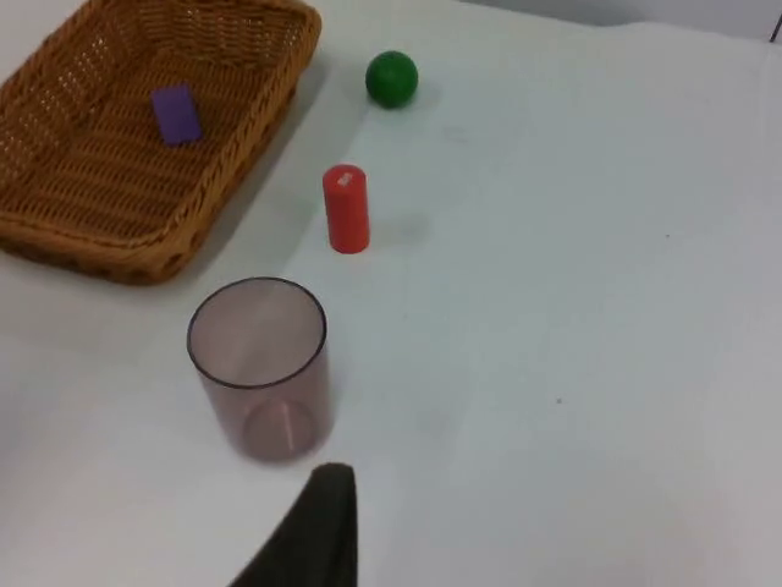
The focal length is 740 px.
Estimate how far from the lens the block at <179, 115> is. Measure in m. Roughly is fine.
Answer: Estimated at 0.58 m.
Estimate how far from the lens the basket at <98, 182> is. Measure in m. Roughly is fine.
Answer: Estimated at 0.57 m.
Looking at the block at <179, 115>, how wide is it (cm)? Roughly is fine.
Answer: I'd say 3 cm.
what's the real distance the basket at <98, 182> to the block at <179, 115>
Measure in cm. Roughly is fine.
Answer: I get 8 cm.
